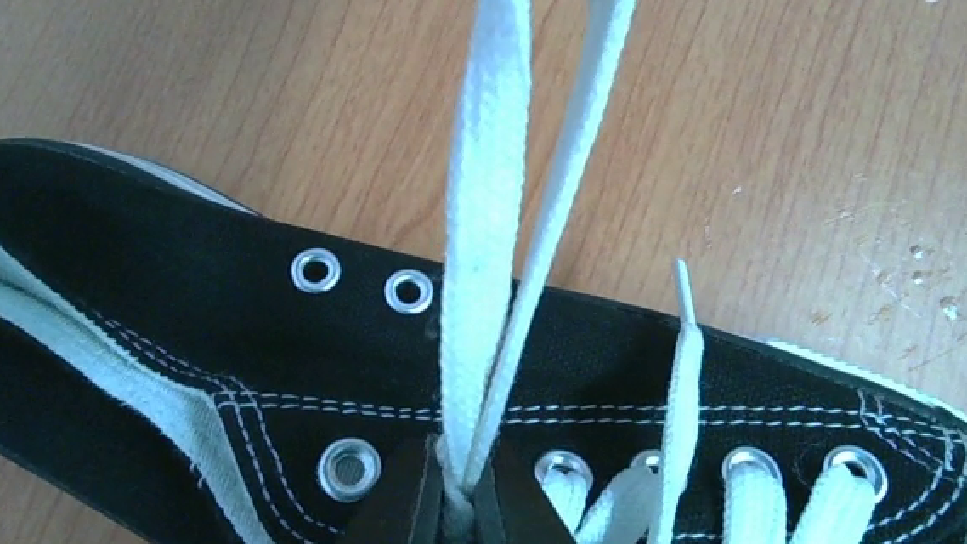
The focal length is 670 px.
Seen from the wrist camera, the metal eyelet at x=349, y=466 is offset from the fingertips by 0.7 inches left.
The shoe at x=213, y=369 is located 1.8 inches from the end effector's fingertips.
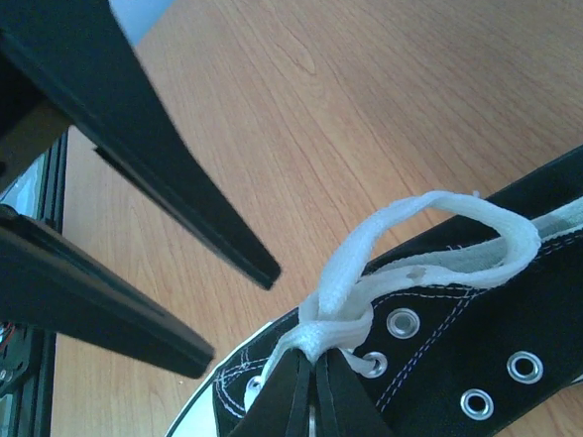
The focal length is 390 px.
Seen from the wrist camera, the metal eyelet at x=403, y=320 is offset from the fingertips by 1.1 inches right.
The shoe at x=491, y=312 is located 2.2 inches from the end effector's fingertips.
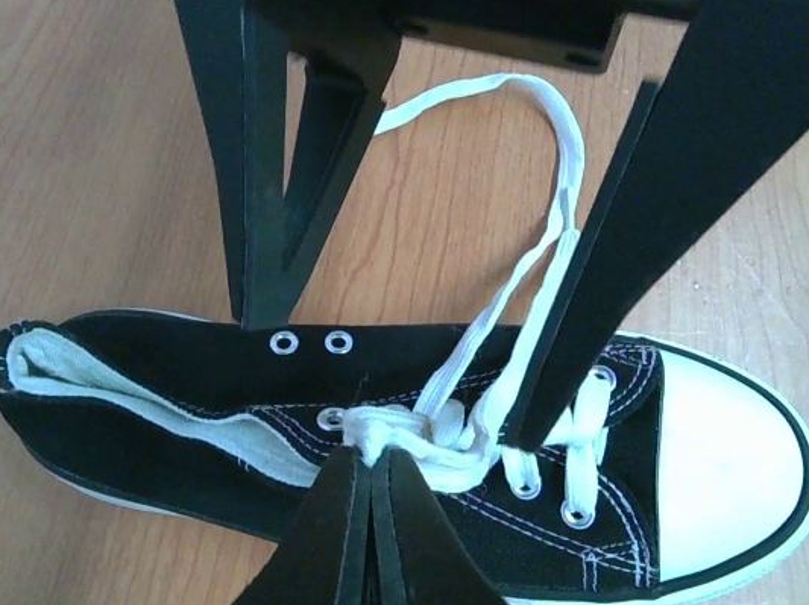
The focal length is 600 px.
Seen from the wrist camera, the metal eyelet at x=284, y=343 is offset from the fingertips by 1.1 inches left.
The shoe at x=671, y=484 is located 4.8 inches from the end effector's fingertips.
